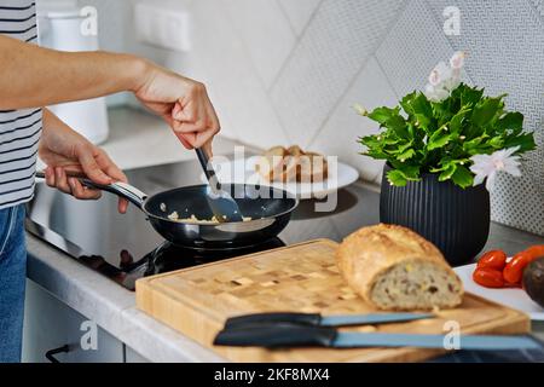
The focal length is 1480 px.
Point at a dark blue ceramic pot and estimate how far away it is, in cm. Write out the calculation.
Pixel: (440, 214)
Opposite edges: (382, 189), (487, 235)
Size in pixels = √((487 − 382)² + (235 − 189)²) = 115 px
Real size ≈ 15.4 cm
Depth = focal length × real size ÷ size in pixels = 1480 × 15.4 ÷ 115 = 198.2 cm
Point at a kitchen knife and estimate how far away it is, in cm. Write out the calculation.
Pixel: (322, 319)
Opposite edges: (225, 322), (433, 315)
Size in pixels = √((433 − 225)² + (322 − 315)²) = 208 px
Real size ≈ 24.1 cm
Depth = focal length × real size ÷ size in pixels = 1480 × 24.1 ÷ 208 = 171.5 cm
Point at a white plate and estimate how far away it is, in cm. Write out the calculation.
Pixel: (293, 188)
Opposite edges: (203, 177), (354, 182)
Size in pixels = √((354 − 203)² + (182 − 177)²) = 151 px
Real size ≈ 24.6 cm
Depth = focal length × real size ÷ size in pixels = 1480 × 24.6 ÷ 151 = 241.1 cm
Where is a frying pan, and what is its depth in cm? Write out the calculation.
Pixel: (196, 203)
Opposite edges: (36, 174), (288, 220)
Size in pixels = √((288 − 36)² + (220 − 174)²) = 256 px
Real size ≈ 36.9 cm
Depth = focal length × real size ÷ size in pixels = 1480 × 36.9 ÷ 256 = 213.3 cm
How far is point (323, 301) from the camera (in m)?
1.789
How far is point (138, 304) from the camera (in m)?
1.855
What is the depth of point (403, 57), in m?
2.345
